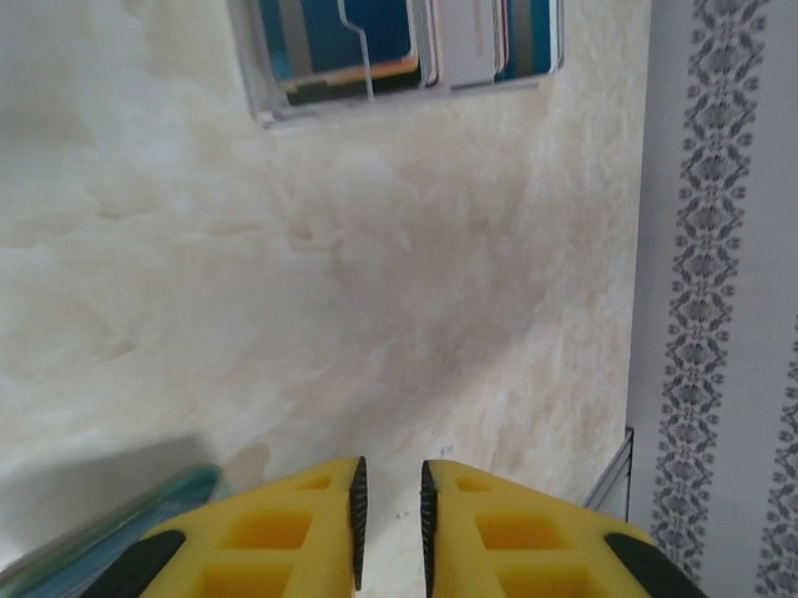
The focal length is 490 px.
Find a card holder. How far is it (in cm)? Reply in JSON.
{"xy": [317, 56], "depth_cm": 17.6}
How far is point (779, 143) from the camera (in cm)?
54.0
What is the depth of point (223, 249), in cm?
18.6
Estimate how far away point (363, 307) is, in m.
0.249
